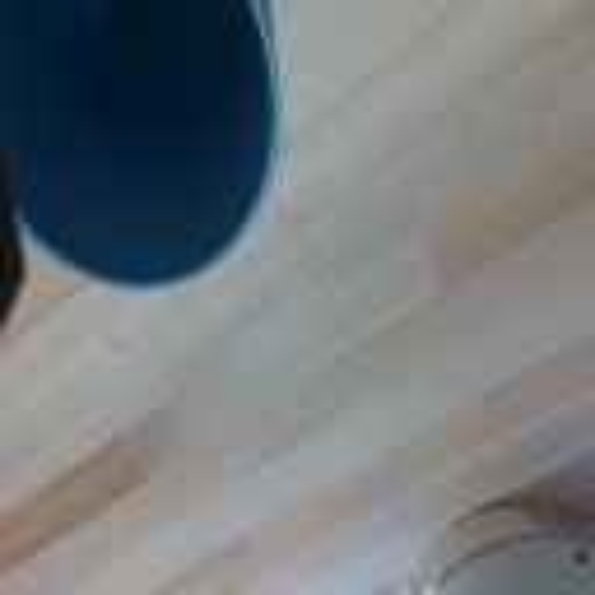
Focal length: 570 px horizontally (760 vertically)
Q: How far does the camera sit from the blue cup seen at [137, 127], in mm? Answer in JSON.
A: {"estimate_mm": 213}
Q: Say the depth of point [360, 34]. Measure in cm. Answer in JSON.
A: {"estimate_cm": 24.2}
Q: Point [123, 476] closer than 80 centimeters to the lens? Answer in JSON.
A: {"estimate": true}
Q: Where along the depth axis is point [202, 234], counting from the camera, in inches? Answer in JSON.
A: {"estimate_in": 6.9}
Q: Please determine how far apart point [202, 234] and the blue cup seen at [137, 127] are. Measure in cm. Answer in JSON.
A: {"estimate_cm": 5.9}
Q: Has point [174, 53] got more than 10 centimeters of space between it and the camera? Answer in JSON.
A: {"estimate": true}
